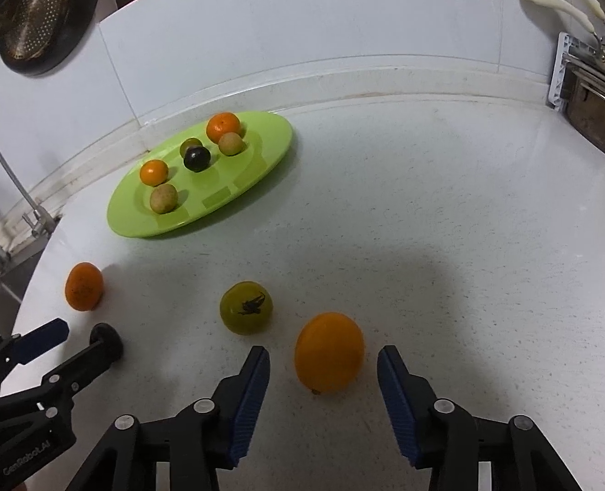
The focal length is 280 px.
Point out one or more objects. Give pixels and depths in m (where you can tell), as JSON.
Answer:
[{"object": "strainer", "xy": [32, 23]}, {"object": "yellow-orange fruit", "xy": [329, 351], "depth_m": 0.110}, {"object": "large orange", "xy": [84, 285], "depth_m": 0.174}, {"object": "faucet", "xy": [43, 220]}, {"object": "green tomato-like fruit", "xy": [247, 308], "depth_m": 0.137}, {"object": "dark fruit", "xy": [109, 335], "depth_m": 0.148}]

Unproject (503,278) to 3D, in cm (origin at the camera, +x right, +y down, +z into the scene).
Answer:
(12.4, 1.7, 14.2)

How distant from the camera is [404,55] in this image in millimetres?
319

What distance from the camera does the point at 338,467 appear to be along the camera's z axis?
97mm

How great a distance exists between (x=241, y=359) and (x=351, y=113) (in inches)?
11.87

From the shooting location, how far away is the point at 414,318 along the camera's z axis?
0.140 metres

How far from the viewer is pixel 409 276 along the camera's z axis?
15.7 centimetres

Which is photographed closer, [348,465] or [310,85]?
[348,465]

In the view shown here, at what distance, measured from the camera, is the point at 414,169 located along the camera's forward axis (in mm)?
226

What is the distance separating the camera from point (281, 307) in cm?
16.0

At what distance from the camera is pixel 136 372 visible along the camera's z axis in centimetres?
14.6

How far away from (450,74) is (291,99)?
241 millimetres

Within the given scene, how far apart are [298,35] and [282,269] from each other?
1.044ft

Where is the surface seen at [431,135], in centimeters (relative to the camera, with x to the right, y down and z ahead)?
(13.5, -12.2, 26.3)

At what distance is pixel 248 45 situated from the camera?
0.301 metres

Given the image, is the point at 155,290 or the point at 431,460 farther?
the point at 155,290

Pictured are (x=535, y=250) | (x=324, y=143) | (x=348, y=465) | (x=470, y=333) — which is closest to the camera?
(x=348, y=465)

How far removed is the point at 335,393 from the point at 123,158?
45.5 cm
